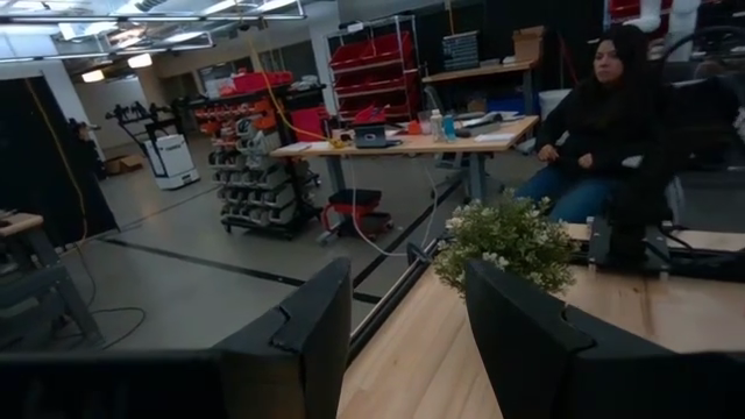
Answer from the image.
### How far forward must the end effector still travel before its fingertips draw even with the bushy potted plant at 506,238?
14.3 inches

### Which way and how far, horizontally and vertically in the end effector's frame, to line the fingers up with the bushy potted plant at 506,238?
Right by 6.5 inches, then down by 5.8 inches

